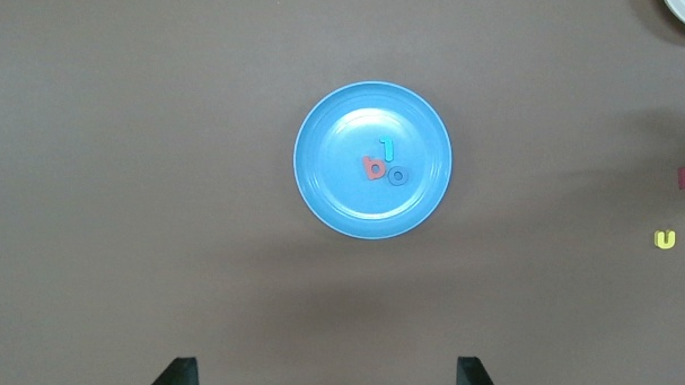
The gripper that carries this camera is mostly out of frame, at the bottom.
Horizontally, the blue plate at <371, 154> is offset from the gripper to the right.
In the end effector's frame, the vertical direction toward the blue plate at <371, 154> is up.
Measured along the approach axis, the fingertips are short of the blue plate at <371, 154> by 0.408 m.
